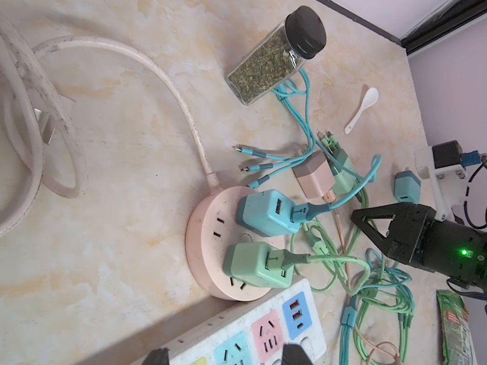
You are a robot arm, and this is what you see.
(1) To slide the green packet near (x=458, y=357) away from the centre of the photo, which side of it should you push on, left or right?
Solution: Left
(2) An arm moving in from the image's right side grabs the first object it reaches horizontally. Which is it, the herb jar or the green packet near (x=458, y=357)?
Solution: The green packet
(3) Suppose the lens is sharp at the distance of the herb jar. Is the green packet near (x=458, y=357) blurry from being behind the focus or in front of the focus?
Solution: Behind the focus
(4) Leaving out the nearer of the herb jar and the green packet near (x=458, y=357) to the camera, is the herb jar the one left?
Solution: No
